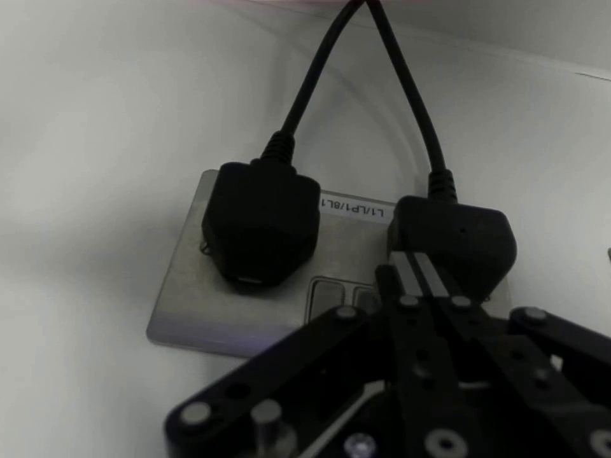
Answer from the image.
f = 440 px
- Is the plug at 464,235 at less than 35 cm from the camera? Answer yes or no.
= Yes
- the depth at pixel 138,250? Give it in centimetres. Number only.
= 18.1
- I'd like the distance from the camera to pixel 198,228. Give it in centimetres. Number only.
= 18.8
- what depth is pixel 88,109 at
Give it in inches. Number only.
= 8.8
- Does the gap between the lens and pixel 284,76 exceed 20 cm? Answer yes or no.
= Yes
